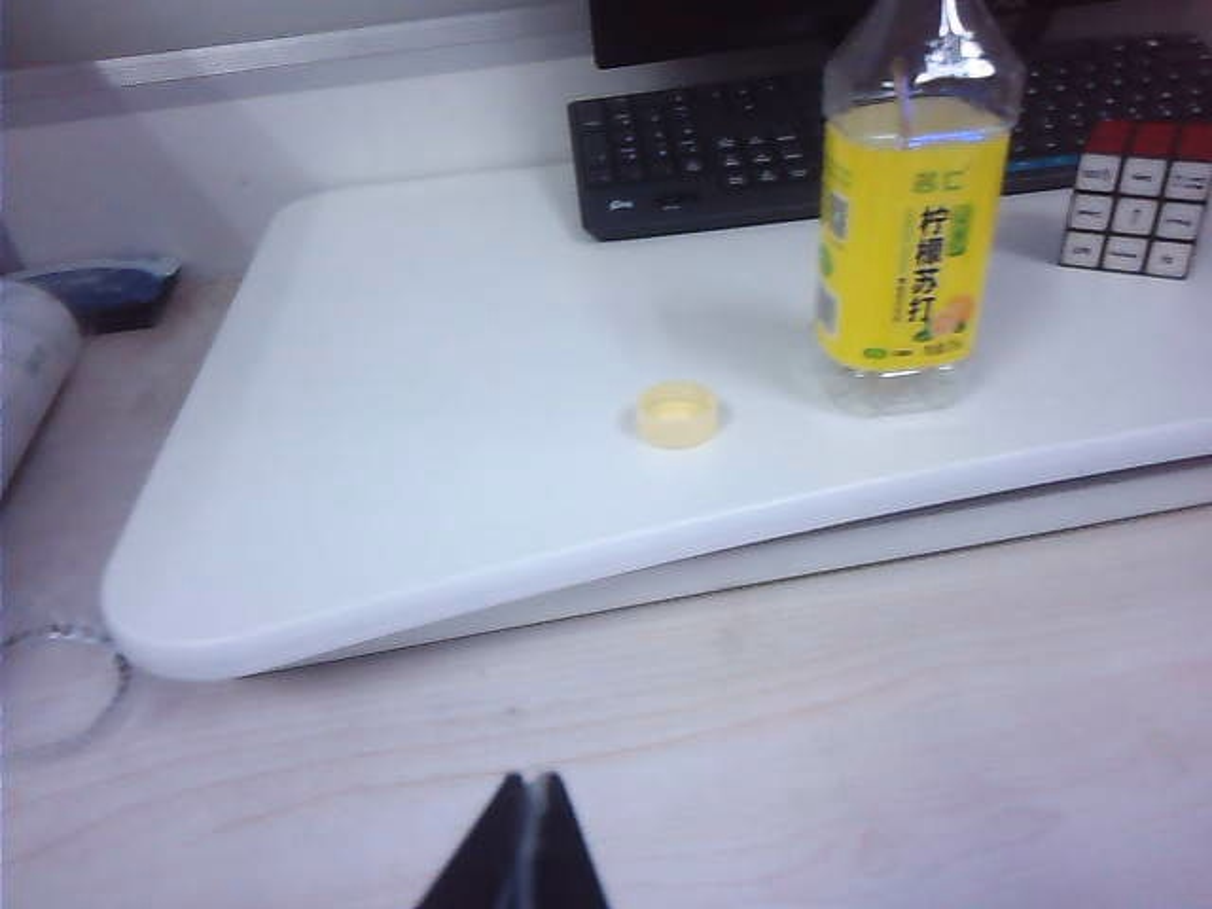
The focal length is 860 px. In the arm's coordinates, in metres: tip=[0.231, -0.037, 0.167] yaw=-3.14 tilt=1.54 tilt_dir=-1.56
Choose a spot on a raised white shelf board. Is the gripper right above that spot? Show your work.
Raised white shelf board: pixel (377, 474)
Going straight down, the gripper lands: below the image
Gap right in the image ~ -0.097 m
Gap up in the image ~ 0.222 m
Image right, in the arm's axes = (cos(yaw), sin(yaw)) = (cos(-3.14), sin(-3.14)) = (-1.000, -0.002)
Image up, in the arm's axes = (-sin(yaw), cos(yaw)) = (0.002, -1.000)
Move = gap right * image right + gap up * image up = -0.097 * (-1.000, -0.002) + 0.222 * (0.002, -1.000) = (0.097, -0.222) m
New position = tip + move = (0.231, -0.037) + (0.097, -0.222) = (0.328, -0.259) m
Length of the move = sqrt(0.097**2 + (-0.222)**2) = 0.242 m
Lined up (within 0.02 m)? 0.242 >= 0.02, so no
